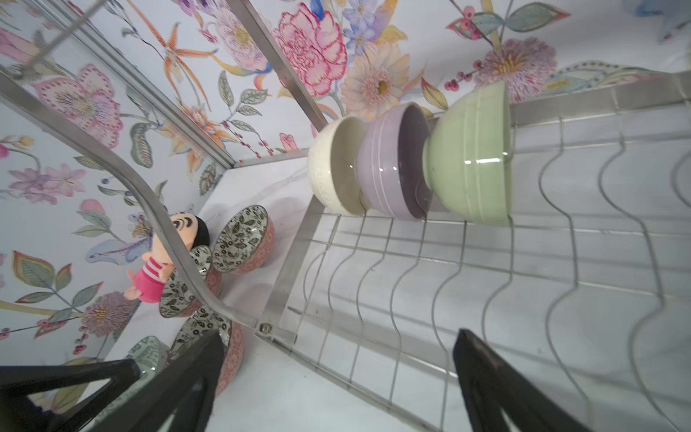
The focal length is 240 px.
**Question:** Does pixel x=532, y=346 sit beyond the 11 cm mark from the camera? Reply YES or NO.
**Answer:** YES

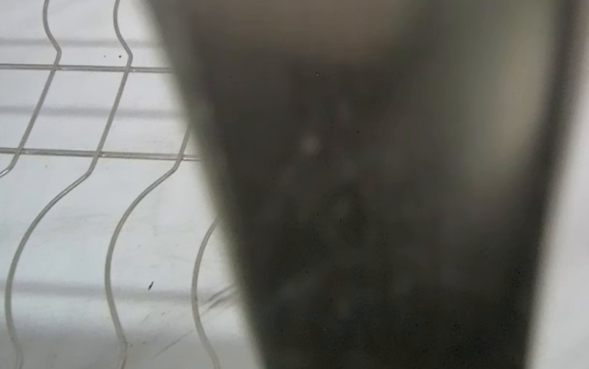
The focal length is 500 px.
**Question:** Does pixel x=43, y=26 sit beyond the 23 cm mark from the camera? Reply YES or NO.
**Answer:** YES

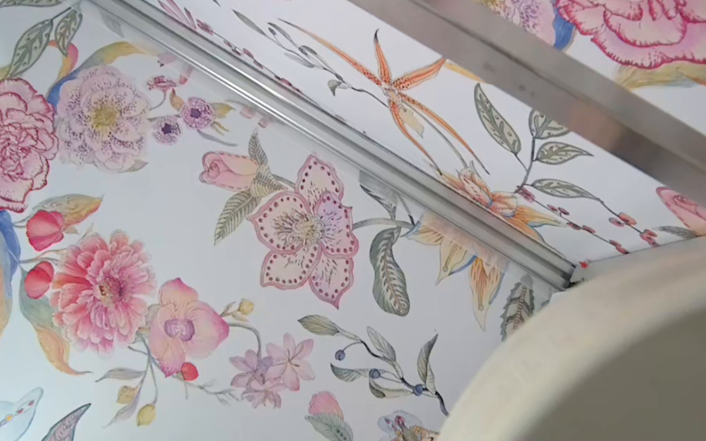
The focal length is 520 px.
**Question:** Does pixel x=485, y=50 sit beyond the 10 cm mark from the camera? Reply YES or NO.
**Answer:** YES

